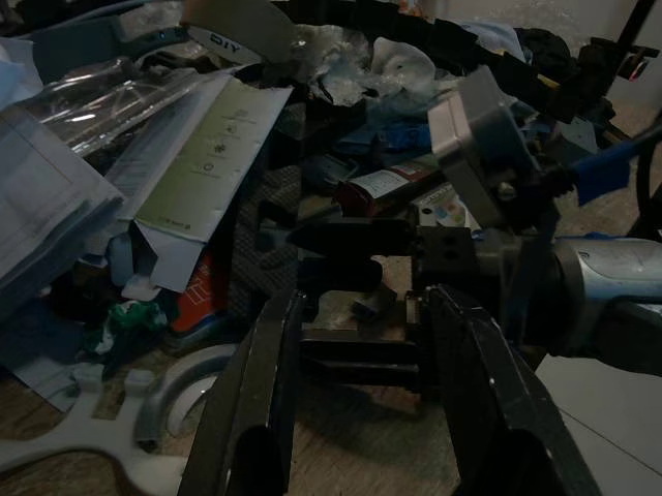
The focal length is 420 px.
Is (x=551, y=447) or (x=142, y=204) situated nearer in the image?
(x=551, y=447)

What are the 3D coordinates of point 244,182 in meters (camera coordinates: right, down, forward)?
(-0.050, -0.036, 0.234)

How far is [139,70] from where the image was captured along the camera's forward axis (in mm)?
276

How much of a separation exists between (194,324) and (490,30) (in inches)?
15.86

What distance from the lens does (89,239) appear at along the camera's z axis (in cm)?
17.1

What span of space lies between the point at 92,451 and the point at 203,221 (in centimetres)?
10.8

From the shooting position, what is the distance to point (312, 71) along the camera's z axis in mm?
321

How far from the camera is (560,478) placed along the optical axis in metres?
0.063

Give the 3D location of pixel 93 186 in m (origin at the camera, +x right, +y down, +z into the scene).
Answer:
(-0.098, -0.025, 0.171)

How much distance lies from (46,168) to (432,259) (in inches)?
6.57

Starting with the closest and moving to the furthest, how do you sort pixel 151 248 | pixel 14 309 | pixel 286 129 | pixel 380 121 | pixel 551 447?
1. pixel 551 447
2. pixel 14 309
3. pixel 151 248
4. pixel 286 129
5. pixel 380 121

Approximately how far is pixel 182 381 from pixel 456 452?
0.139 m

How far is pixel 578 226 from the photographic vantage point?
340 mm

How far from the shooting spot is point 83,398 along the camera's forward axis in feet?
0.575

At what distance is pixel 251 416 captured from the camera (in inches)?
2.69

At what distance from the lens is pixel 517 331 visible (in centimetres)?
17.6

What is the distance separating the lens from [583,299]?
179 millimetres

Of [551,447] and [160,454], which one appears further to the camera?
[160,454]

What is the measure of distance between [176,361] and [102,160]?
4.64 inches

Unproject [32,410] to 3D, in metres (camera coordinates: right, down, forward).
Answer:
(-0.125, 0.067, 0.173)

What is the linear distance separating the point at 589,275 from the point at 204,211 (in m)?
0.181

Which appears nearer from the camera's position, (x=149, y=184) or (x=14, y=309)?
(x=14, y=309)

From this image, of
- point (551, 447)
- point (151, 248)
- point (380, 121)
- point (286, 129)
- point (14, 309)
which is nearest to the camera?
point (551, 447)
